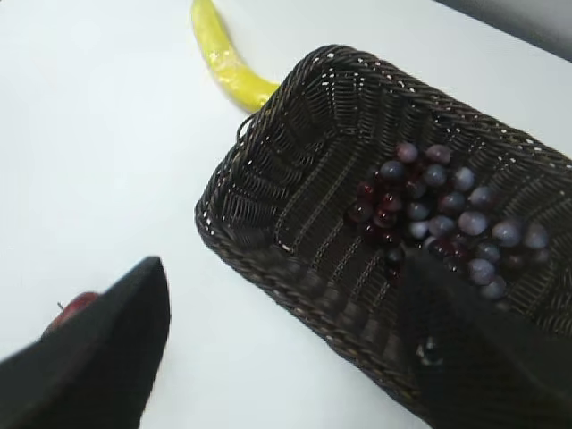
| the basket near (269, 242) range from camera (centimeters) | 39.7 |
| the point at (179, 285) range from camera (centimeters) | 41.6 |
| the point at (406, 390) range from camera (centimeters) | 25.9 |
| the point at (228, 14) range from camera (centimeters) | 54.1 |
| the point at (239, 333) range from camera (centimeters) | 39.3 |
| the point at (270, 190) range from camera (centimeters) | 39.5 |
